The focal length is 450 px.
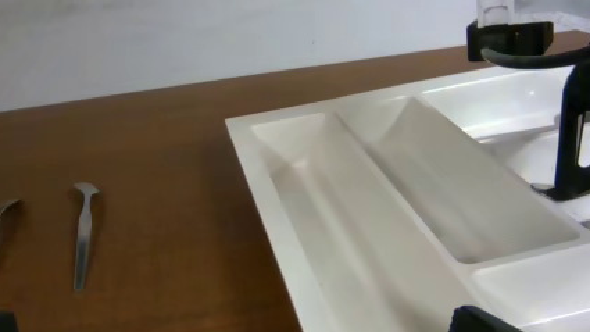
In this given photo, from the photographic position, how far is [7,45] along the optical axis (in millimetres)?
525

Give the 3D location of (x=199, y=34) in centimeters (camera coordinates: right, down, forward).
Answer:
(-12.3, -16.8, 56.7)

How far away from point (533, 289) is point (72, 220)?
13.61 inches

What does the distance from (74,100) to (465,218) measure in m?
0.496

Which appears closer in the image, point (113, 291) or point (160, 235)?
point (113, 291)

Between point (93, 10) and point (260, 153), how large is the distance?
12.02 inches

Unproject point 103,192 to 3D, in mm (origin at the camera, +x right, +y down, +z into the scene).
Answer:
(-181, 25, 406)

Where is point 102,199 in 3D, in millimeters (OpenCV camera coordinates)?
(-178, 31, 398)

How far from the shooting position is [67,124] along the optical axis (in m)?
0.523

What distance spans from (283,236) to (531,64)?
0.169 meters

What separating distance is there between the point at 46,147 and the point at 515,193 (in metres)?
0.457

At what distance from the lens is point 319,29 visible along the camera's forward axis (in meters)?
0.596

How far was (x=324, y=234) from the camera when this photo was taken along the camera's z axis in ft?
1.155

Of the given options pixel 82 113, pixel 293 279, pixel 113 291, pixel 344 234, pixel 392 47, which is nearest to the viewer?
pixel 293 279

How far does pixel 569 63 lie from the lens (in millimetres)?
252

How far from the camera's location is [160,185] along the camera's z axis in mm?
413

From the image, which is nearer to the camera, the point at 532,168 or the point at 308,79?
the point at 532,168

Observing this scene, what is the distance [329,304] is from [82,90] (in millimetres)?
454

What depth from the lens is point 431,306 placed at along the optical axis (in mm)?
284

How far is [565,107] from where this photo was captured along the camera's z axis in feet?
0.933

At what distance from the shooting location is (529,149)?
37.0 cm

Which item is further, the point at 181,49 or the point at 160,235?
the point at 181,49

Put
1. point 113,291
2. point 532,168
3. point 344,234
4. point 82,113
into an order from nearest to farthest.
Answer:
point 113,291 < point 344,234 < point 532,168 < point 82,113
